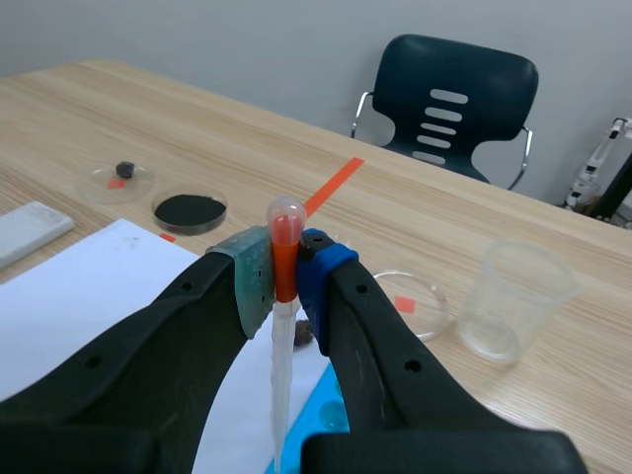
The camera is 30.4 centimeters above the tabletop.
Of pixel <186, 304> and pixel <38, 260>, pixel <38, 260> is lower.
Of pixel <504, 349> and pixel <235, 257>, pixel <235, 257> is higher.
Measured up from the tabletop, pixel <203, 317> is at 23.3 centimeters.
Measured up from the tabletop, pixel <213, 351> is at 22.2 centimeters.
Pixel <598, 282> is 0.0 centimeters above the tabletop.
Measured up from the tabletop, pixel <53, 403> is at 24.6 centimeters.
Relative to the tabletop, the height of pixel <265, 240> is 23.0 centimeters.
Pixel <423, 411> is 25.0 centimeters above the tabletop.
